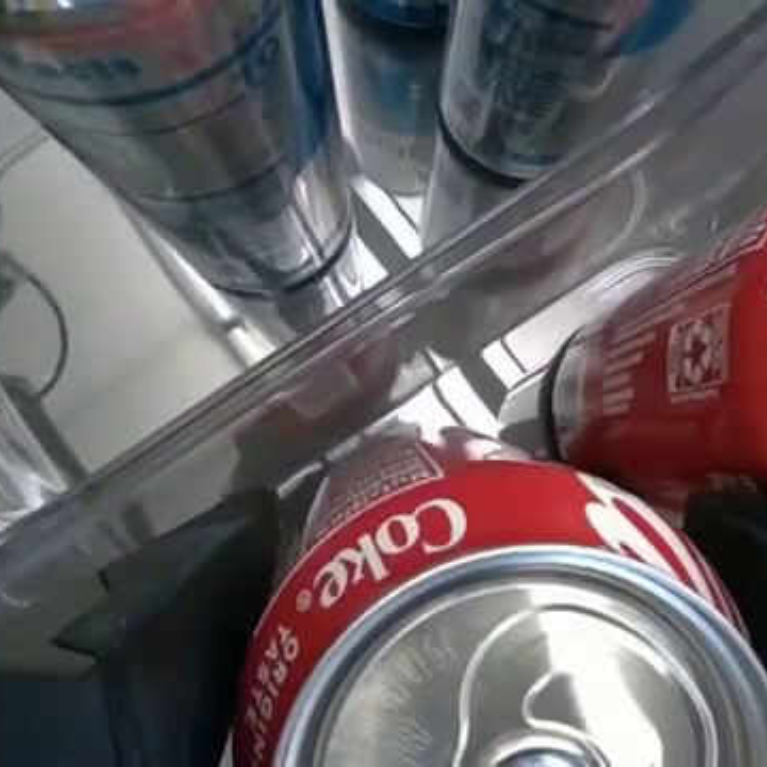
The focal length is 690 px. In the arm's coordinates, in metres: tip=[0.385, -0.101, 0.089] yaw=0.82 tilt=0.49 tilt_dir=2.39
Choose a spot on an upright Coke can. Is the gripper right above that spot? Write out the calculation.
Upright Coke can: at (512, 638)
Spot straight below the gripper: (480, 506)
Error right in the picture ≈ -0.001 m
Error up in the picture ≈ -0.011 m
Picture right, in the arm's axes = (cos(yaw), sin(yaw)) = (cos(0.82), sin(0.82)) = (0.682, 0.731)
Picture up, in the arm's axes = (-sin(yaw), cos(yaw)) = (-0.731, 0.682)
Move = error right * picture right + error up * picture up = -0.001 * (0.682, 0.731) + (-0.011) * (-0.731, 0.682) = (0.007, -0.008) m
Target = tip + move = (0.385, -0.101) + (0.007, -0.008) = (0.392, -0.109) m
Distance to move = sqrt(0.007^2 + (-0.008)^2) = 0.011 m
Lined up (within 0.02 m)? 0.011 < 0.02, so yes
